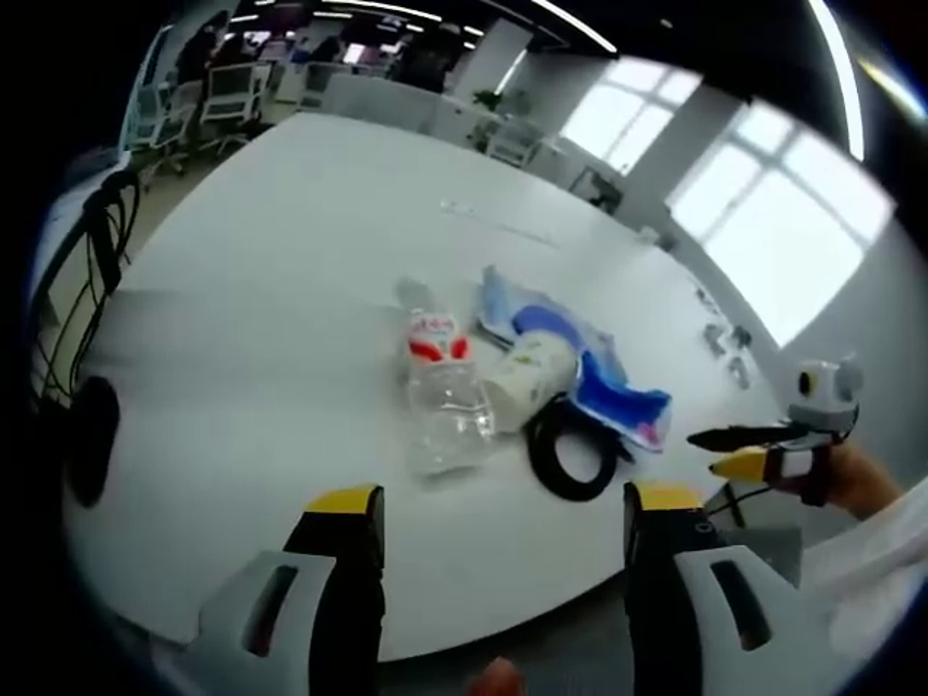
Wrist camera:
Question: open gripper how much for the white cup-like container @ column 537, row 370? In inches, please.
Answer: To fit around the white cup-like container @ column 537, row 370, the fingers should spread 2.1 inches.

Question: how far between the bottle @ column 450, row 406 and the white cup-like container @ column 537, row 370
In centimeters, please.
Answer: Between the bottle @ column 450, row 406 and the white cup-like container @ column 537, row 370, the distance is 7.7 centimeters.

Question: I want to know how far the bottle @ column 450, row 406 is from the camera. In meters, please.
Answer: From the lens, the bottle @ column 450, row 406 is about 0.223 meters away.

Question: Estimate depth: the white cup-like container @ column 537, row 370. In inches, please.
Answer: Measured from the camera, the white cup-like container @ column 537, row 370 is 9.9 inches away.

